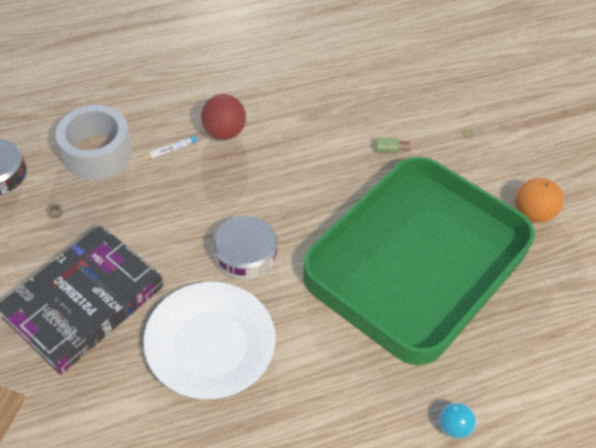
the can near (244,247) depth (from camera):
94.8 cm
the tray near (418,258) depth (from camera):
98.9 cm
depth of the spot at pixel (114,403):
84.9 cm
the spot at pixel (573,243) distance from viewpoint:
101.9 cm
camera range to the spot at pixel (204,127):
107.6 cm
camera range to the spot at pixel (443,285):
96.6 cm
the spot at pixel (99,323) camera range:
87.9 cm
